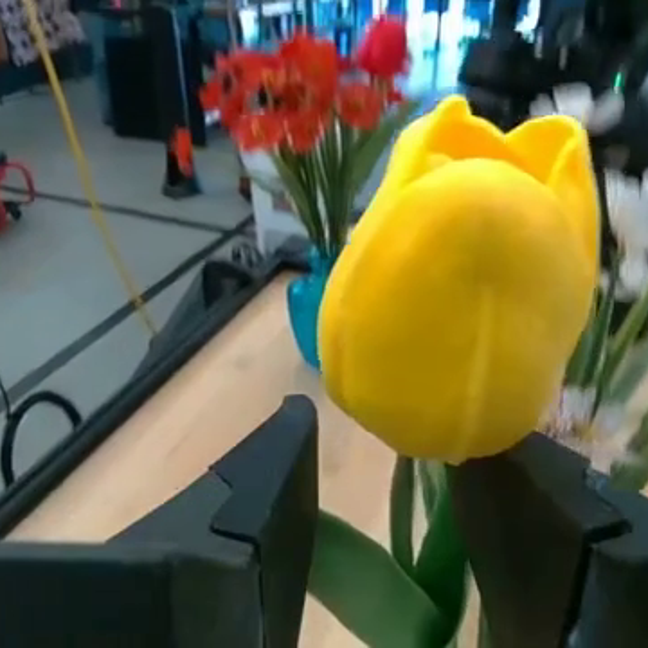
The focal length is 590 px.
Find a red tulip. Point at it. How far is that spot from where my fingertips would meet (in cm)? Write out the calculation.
Where the fingertips would meet: pixel (381, 432), depth ≈ 11.0 cm
Red tulip: pixel (380, 56), depth ≈ 43.1 cm
Ahead = object depth − fingertip depth = 43.1 − 11.0 = 32.1 cm
Right of the fingertips ≈ 3.0 cm
Down from the fingertips ≈ -22.2 cm
Total distance = √(ahead² + right² + down²) = √(32.1² + 3.0² + (-22.2)²) = 39.1 cm
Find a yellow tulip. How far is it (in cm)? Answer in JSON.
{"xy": [459, 287], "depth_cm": 7.2}
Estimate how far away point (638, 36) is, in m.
0.353
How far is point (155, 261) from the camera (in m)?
2.803
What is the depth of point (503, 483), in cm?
7.8
